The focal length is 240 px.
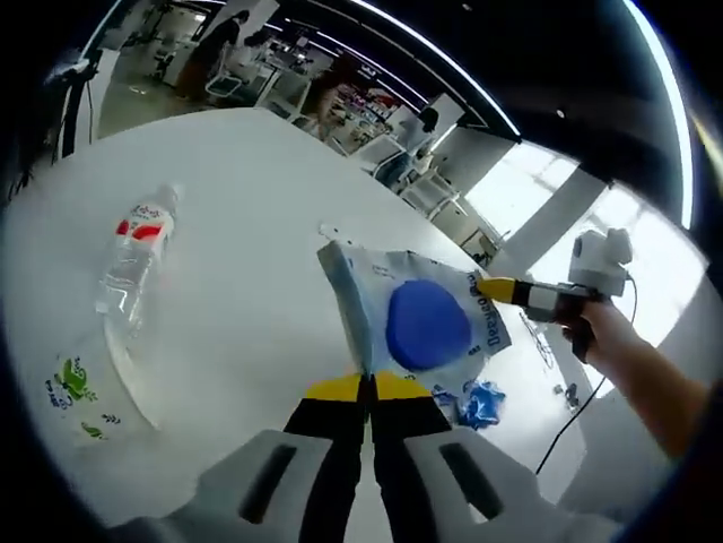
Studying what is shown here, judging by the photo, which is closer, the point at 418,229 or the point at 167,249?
the point at 167,249

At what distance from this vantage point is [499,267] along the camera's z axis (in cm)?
133.6

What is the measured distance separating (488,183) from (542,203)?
53.45 inches

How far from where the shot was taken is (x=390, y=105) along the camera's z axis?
4.911 metres

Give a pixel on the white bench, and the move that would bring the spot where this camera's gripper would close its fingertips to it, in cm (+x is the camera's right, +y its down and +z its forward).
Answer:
(249, 226), offset (-15.7, -10.7, 16.4)

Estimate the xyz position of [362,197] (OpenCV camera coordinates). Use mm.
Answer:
(-17, -203, 656)

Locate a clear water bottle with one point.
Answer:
(136,255)

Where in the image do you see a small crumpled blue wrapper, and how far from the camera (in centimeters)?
(480, 402), 32.2 centimeters

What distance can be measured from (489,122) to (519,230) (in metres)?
3.143

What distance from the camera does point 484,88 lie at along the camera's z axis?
2.740 m

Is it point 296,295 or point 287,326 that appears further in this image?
point 296,295

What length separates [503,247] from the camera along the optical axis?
282.0cm

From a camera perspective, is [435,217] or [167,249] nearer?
[167,249]

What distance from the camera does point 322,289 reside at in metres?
0.307

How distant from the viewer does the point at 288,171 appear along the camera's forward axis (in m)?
0.475

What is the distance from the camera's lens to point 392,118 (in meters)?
5.077

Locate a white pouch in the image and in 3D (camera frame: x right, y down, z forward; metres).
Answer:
(424,322), at (0.041, 0.040, 0.168)

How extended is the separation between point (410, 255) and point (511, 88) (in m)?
4.332

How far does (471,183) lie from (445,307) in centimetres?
465.4

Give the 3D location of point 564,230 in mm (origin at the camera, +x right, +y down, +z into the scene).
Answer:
(2299, -451, 2055)

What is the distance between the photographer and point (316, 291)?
29.7 centimetres
